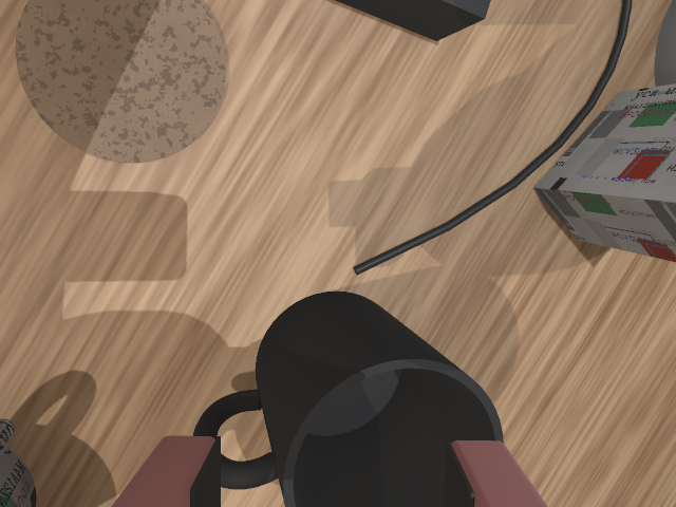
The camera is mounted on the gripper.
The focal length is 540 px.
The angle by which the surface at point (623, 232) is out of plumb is 0°.
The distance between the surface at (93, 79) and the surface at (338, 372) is 16.4 centimeters.
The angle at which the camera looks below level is 72°.
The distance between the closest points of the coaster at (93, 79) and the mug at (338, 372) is 9.4 centimeters.
